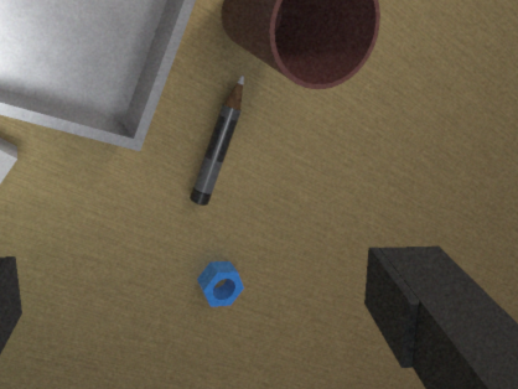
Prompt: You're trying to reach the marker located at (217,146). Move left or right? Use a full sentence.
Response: Relative to the gripper, the marker located at (217,146) is on the right.

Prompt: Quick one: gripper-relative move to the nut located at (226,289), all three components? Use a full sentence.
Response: Getting the fingertips onto the nut located at (226,289) requires moving 3.0 centimetres right, 18.0 centimetres down and 27.5 centimetres forward.

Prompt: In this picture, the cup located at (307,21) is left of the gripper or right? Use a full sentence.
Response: To reach the cup located at (307,21), the hand has to go right.

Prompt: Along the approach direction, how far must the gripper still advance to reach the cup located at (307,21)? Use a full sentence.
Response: The gripper's remaining advance to be level with the cup located at (307,21) is 25.0 centimetres.

